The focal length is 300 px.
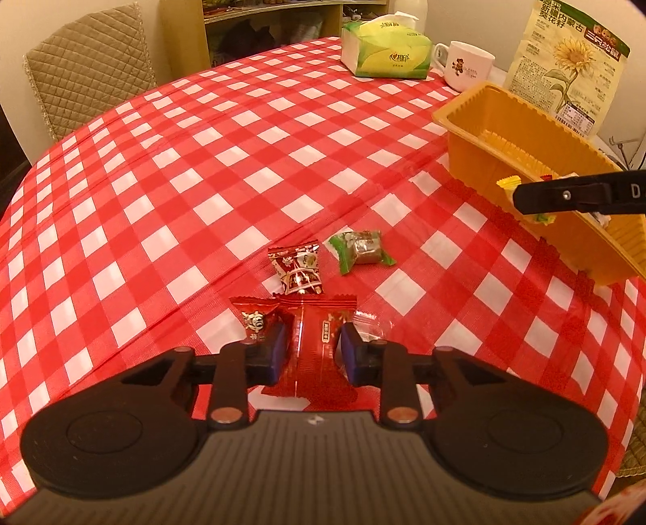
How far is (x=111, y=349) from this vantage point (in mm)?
171

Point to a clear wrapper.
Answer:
(370, 328)

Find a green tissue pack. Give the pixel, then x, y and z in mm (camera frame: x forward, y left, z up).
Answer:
[384,49], at (385, -108, 326)

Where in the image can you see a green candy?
[361, 248]

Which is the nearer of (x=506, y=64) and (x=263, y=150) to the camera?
(x=263, y=150)

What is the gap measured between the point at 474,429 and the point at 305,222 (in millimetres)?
203

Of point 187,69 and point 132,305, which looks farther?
point 187,69

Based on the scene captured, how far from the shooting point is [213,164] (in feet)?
0.937

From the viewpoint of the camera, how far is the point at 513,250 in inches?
9.04

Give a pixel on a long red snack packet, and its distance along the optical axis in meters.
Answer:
(319, 376), 0.141 meters

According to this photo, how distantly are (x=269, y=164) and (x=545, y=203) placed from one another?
0.793 ft

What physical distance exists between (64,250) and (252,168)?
0.694 ft

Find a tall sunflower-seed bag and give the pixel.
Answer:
(569,61)

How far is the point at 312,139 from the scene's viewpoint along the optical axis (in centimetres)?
31.2

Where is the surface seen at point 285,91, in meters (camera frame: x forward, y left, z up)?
(0.386, 0.043, 0.235)

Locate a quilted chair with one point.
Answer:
(89,61)

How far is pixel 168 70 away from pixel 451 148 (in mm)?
1258

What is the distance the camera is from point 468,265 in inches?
8.64

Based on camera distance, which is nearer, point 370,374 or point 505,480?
point 505,480

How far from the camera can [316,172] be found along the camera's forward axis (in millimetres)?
278

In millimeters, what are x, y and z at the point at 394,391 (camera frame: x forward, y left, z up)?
(69, -20, -34)

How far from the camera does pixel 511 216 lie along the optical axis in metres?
0.254

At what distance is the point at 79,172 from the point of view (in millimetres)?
292
